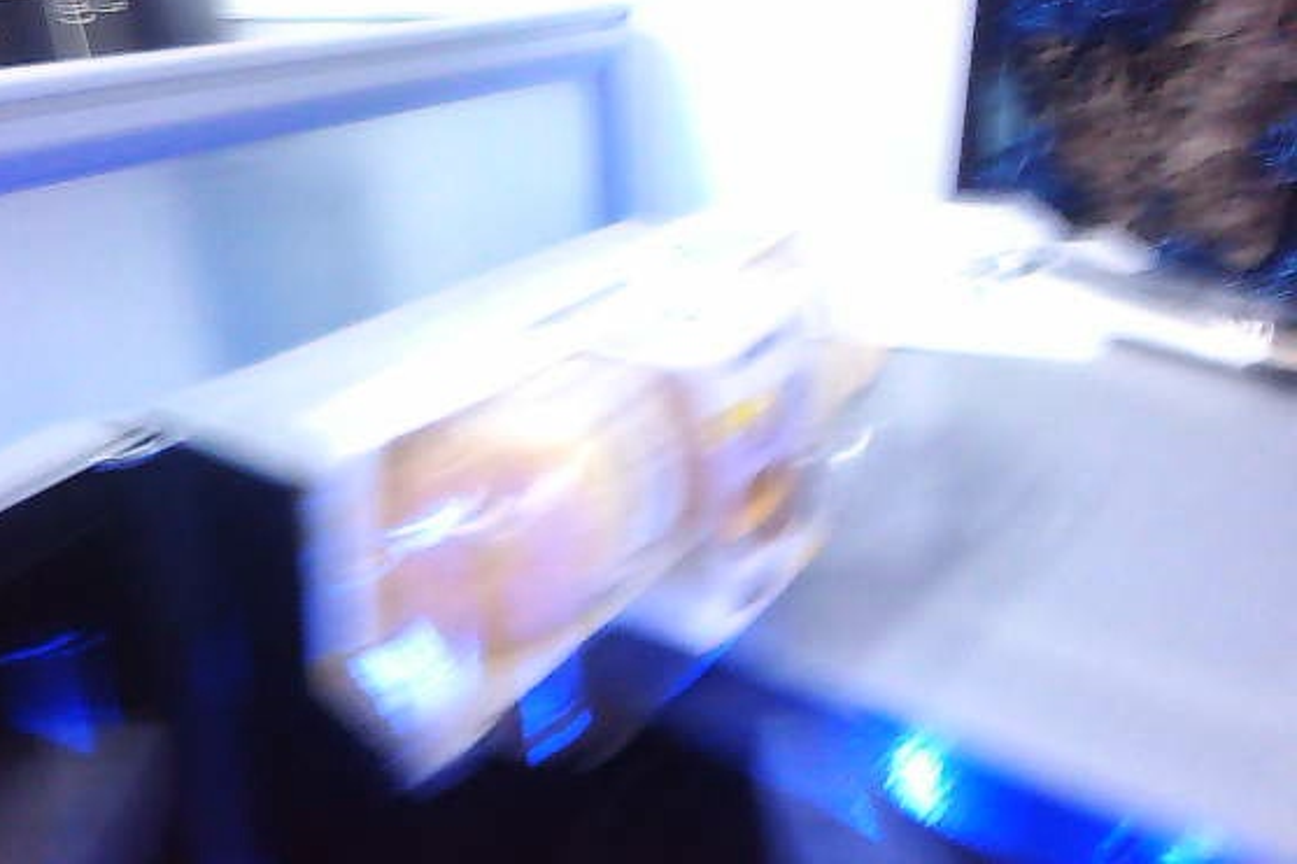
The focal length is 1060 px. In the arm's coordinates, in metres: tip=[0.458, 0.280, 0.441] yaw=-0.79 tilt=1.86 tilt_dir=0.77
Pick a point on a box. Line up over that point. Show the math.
Box: at (576, 492)
Where the gripper would land: below the image
Offset right in the image ≈ 0.009 m
Offset up in the image ≈ 0.092 m
Image right, in the arm's axes = (cos(yaw), sin(yaw)) = (cos(-0.79), sin(-0.79)) = (0.704, -0.710)
Image up, in the arm's axes = (-sin(yaw), cos(yaw)) = (0.710, 0.704)
Move = offset right · image right + offset up · image up = 0.009 · (0.704, -0.710) + 0.092 · (0.710, 0.704) = (0.072, 0.058) m
Goal = tip + move = (0.458, 0.280) + (0.072, 0.058) = (0.530, 0.338) m
Length of the move = √(0.072² + 0.058²) = 0.092 m
Lined up before moving (within 0.02 m)? 0.092 ≥ 0.02, so no
